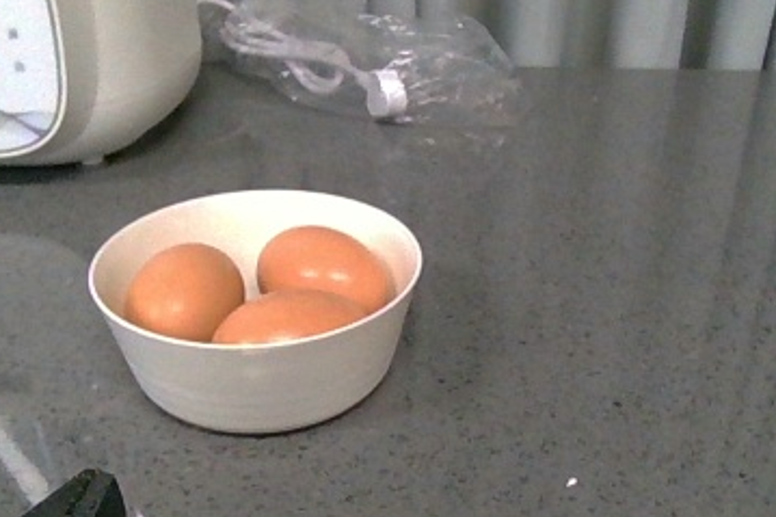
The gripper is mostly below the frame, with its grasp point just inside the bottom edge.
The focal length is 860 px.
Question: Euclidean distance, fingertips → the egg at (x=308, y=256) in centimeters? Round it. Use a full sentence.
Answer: The egg at (x=308, y=256) lies roughly 23 cm from the fingertips.

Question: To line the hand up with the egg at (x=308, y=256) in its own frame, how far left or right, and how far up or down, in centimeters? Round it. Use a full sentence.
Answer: In gripper coordinates, pointing the fingers straight at the egg at (x=308, y=256) calls for a shift of 4 cm left and 8 cm down.

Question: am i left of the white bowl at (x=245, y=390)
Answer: no

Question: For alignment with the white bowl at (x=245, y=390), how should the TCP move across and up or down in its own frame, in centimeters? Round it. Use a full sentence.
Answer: The sideways and vertical offset from the gripper's axis to the white bowl at (x=245, y=390) is 5 cm left and 9 cm down.

